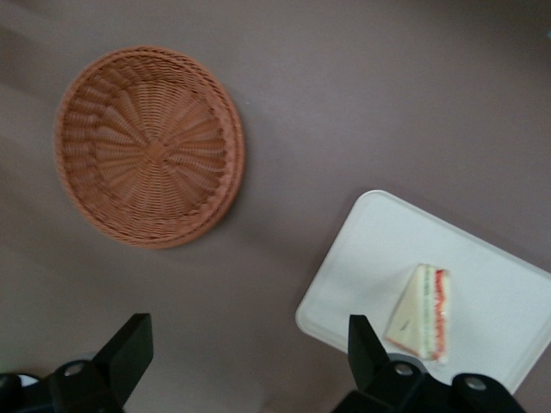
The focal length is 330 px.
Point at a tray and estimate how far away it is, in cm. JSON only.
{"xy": [370, 259], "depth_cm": 53.8}
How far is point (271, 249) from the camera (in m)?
0.551
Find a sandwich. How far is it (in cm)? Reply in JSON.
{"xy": [422, 314], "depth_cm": 51.0}
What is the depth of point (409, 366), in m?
0.102
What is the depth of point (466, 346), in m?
0.545
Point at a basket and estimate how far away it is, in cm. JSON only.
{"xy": [151, 146], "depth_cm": 52.8}
